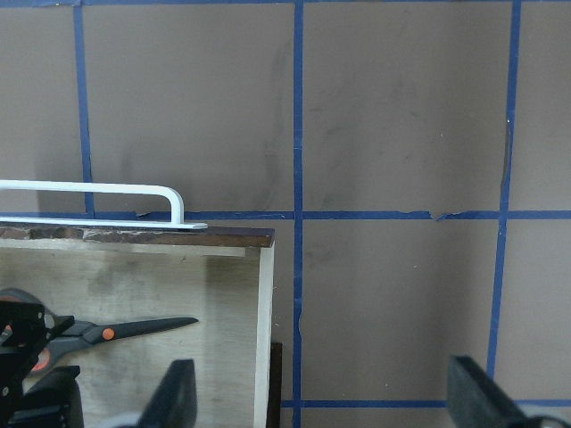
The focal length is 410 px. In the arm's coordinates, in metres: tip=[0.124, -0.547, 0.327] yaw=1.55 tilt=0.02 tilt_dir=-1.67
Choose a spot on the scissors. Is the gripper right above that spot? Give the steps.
Scissors: at (84, 334)
Spot straight below the gripper: (304, 238)
Offset right in the image ≈ -0.193 m
Offset up in the image ≈ -0.060 m
Image right, in the arm's axes = (cos(yaw), sin(yaw)) = (cos(1.55), sin(1.55)) = (0.021, 1.000)
Image up, in the arm's axes = (-sin(yaw), cos(yaw)) = (-1.000, 0.021)
Move = offset right × image right + offset up × image up = -0.193 × (0.021, 1.000) + (-0.060) × (-1.000, 0.021) = (0.056, -0.194) m
Target = tip + move = (0.124, -0.547) + (0.056, -0.194) = (0.180, -0.741) m
Length of the move = √(0.056² + (-0.194)²) = 0.202 m
Lined up (within 0.02 m)? 0.202 ≥ 0.02, so no
